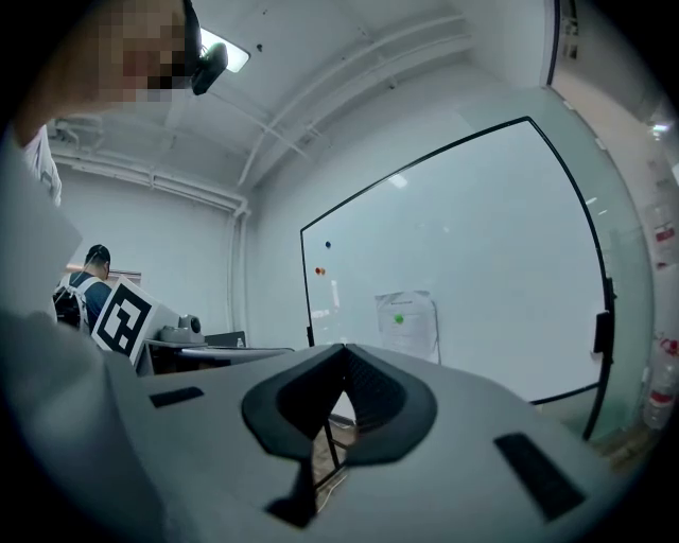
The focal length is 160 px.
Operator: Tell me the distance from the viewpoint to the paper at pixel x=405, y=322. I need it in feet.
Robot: 1.6
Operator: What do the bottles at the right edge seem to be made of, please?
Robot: They seem to be made of clear plastic.
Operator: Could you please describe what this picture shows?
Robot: A fisheye view from a gripper shows a white room with a large black-framed whiteboard, exposed ceiling pipes, a person close by on the left whose face is blurred, and another person with their back turned near a black-and-white marker.
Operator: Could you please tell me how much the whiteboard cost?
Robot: I'm sorry, but the photo doesn't show what the whiteboard cost.
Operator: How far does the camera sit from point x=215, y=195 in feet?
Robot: 5.5
